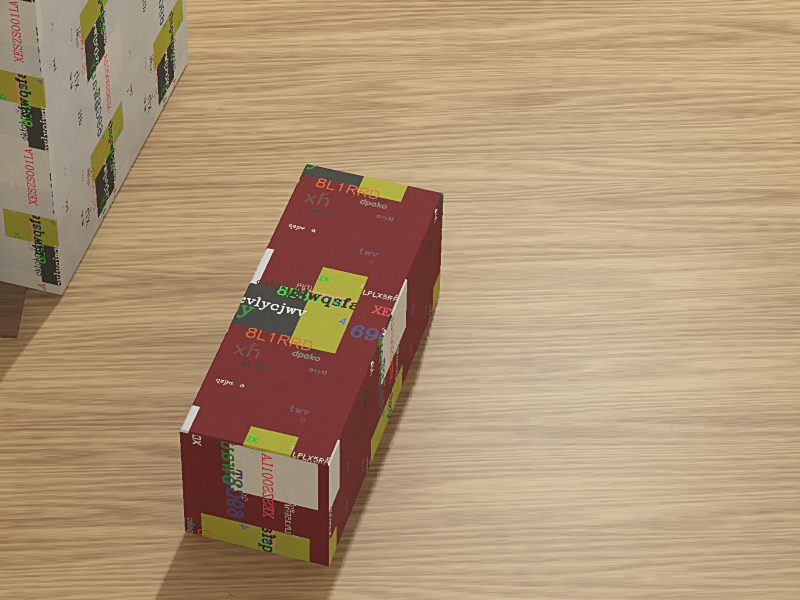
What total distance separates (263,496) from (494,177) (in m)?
0.293

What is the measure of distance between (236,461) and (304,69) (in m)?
0.357

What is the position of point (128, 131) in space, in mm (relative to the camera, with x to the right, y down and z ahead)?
(-146, -91, 1547)

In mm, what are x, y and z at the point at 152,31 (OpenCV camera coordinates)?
(-133, -145, 1550)

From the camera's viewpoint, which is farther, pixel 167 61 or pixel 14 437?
pixel 167 61

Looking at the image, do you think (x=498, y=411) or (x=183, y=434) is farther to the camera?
(x=498, y=411)

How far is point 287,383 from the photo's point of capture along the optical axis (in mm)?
1358

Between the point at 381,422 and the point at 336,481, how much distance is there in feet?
0.275

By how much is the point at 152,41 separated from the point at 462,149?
0.591 ft

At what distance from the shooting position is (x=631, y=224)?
1545 mm

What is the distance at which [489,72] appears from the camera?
163.1cm

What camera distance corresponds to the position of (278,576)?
1.370 m

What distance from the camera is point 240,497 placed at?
1.357 metres

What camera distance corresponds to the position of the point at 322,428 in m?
1.338

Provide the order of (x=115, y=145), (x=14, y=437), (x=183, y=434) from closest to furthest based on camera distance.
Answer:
(x=183, y=434)
(x=14, y=437)
(x=115, y=145)

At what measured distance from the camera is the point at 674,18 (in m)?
1.668

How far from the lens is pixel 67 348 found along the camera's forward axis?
1.473 metres
